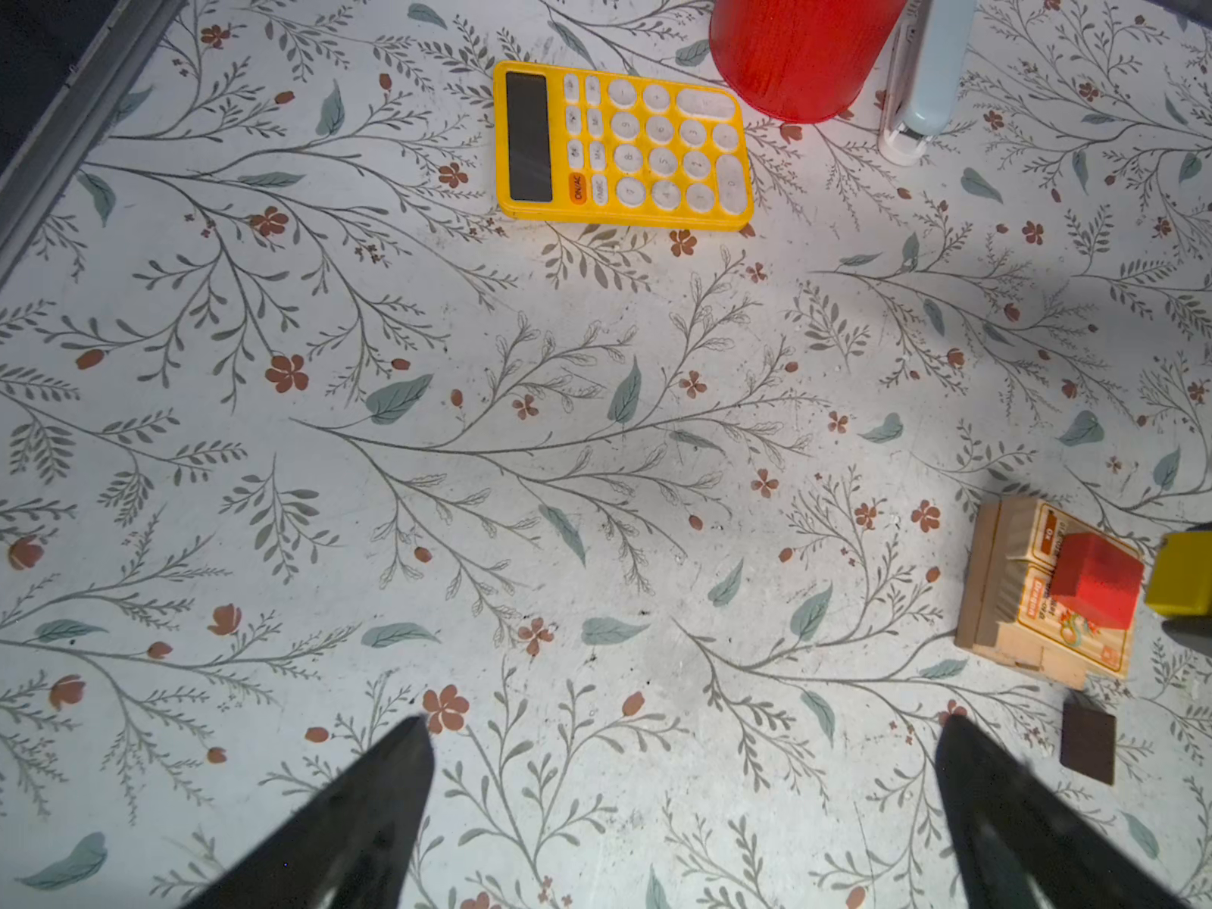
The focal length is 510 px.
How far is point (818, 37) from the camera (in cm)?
27.2
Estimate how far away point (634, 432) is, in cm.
26.5
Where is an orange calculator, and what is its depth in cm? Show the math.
Position in the image: (614, 149)
Endpoints: (497, 139), (747, 154)
Apparent size = √((747 − 497)² + (154 − 139)²) = 250 px
True size ≈ 13.8 cm
Distance from the camera = focal length × true size / apparent size = 510 × 13.8 / 250 = 28.2 cm
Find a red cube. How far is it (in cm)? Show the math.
Position in the image: (1099, 573)
Endpoints: (1087, 618), (1107, 541)
Apparent size = √((1107 − 1087)² + (618 − 541)²) = 80 px
True size ≈ 3.4 cm
Distance from the camera = focal length × true size / apparent size = 510 × 3.4 / 80 = 21.7 cm
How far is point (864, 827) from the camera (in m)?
0.244
